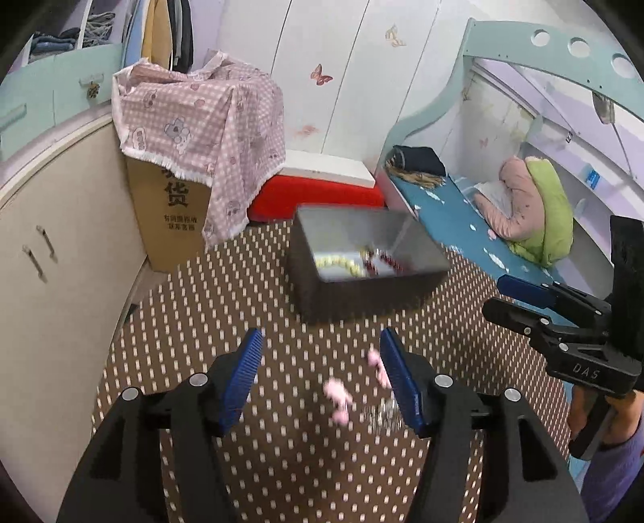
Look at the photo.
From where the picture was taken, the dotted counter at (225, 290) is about 23.1 cm away.
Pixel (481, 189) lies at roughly 128.3 cm from the camera.
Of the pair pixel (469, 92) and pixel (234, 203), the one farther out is pixel (469, 92).
